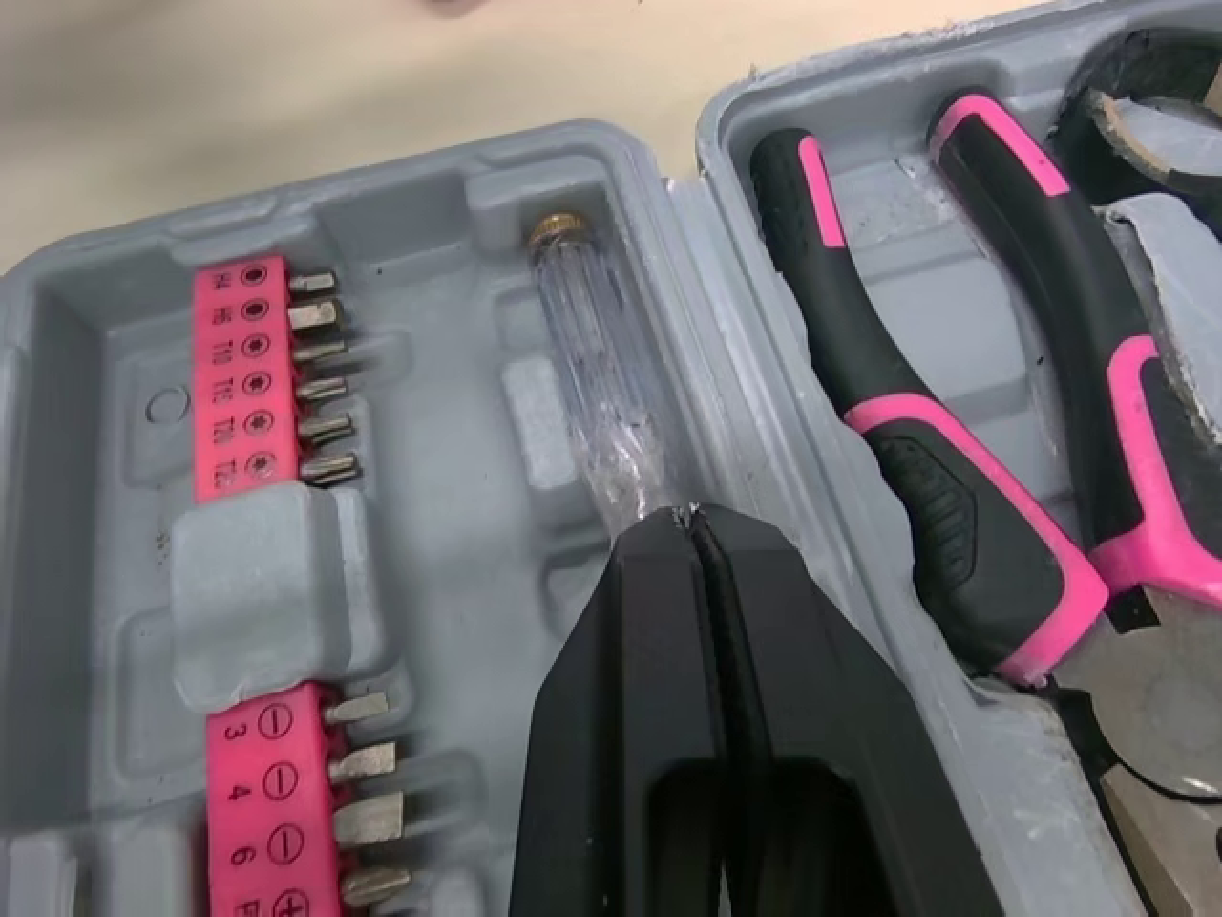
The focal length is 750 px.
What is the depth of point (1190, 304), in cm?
12.3
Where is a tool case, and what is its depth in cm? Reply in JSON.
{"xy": [472, 535], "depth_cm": 11.9}
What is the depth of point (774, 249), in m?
0.134
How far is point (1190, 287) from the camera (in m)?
0.124
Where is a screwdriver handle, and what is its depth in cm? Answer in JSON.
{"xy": [1007, 587], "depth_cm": 10.2}
